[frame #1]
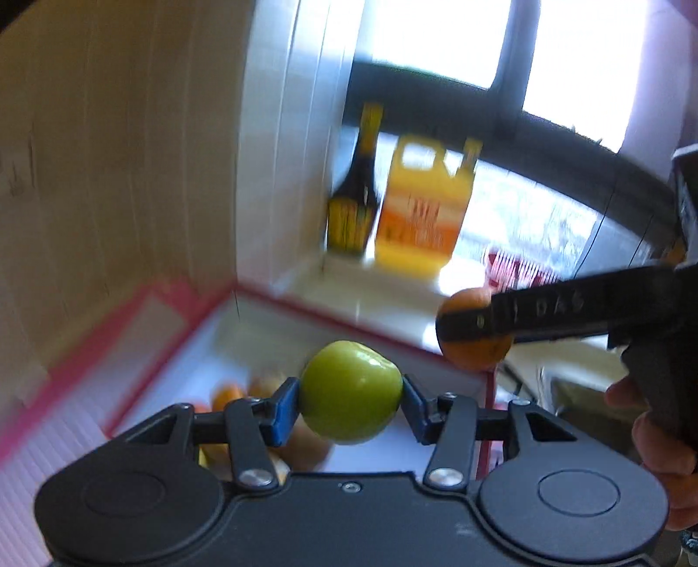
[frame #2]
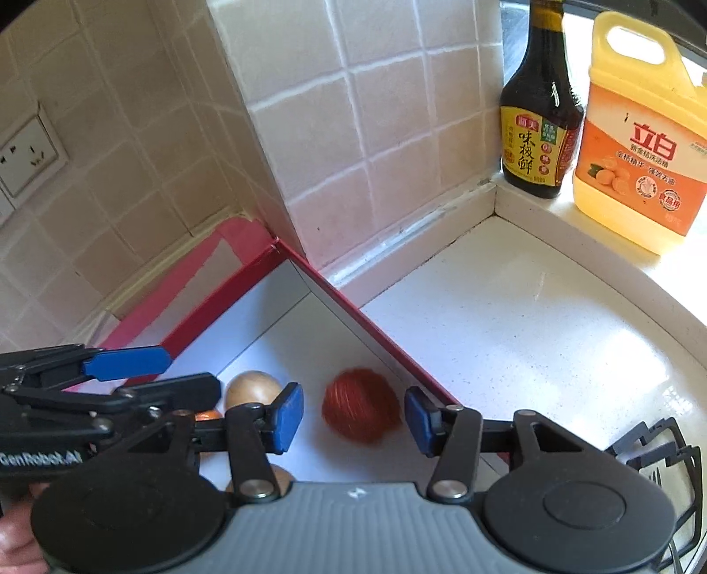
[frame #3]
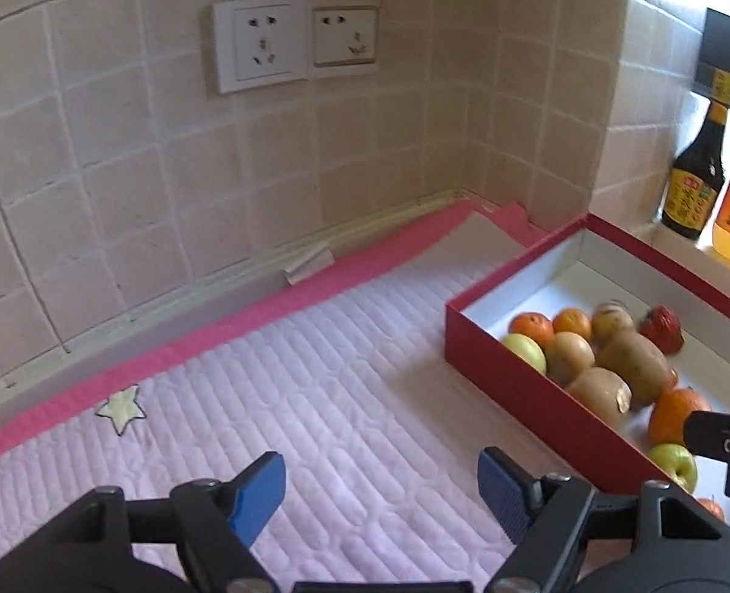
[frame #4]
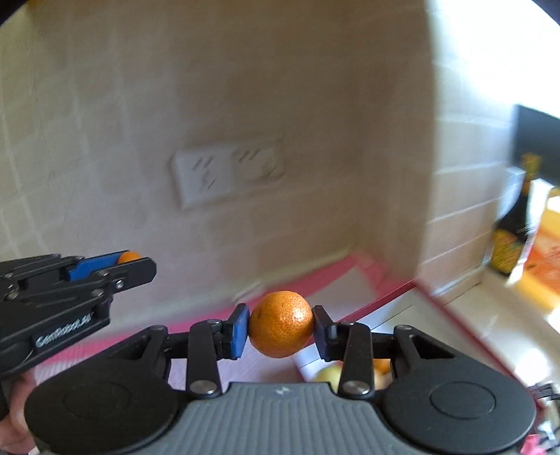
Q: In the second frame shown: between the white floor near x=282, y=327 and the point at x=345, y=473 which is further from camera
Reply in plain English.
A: In terms of distance to the camera, between the white floor near x=282, y=327 and the point at x=345, y=473 the larger belongs to the white floor near x=282, y=327.
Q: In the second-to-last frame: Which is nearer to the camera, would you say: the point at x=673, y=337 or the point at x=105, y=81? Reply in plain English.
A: Between the point at x=673, y=337 and the point at x=105, y=81, the one that comes first in depth is the point at x=105, y=81.
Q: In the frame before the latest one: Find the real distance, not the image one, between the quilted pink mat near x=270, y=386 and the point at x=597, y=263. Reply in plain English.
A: The distance from the quilted pink mat near x=270, y=386 to the point at x=597, y=263 is 356 mm.
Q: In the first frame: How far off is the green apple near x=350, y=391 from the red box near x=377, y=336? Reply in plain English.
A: The red box near x=377, y=336 and the green apple near x=350, y=391 sit about 191 mm from each other.
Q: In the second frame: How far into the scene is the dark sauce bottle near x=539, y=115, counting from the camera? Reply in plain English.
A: Judging by eye, the dark sauce bottle near x=539, y=115 is 228 mm from the camera.
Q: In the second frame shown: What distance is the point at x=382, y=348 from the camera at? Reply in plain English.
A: The camera sees the point at x=382, y=348 at a depth of 185 mm.
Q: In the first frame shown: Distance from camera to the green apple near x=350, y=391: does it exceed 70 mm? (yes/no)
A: Yes
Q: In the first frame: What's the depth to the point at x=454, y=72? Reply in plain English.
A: The distance between the lens and the point at x=454, y=72 is 400 mm.
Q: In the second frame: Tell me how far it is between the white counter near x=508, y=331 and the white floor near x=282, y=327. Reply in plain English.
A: The Euclidean distance from the white counter near x=508, y=331 to the white floor near x=282, y=327 measures 192 mm.
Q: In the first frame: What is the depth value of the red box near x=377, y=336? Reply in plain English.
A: Seen from the camera, the red box near x=377, y=336 lies at a depth of 311 mm.
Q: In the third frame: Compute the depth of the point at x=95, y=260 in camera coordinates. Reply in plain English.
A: The point at x=95, y=260 sits 351 mm from the camera.
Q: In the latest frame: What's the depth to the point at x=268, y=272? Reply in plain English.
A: The estimated depth of the point at x=268, y=272 from the camera is 506 mm.
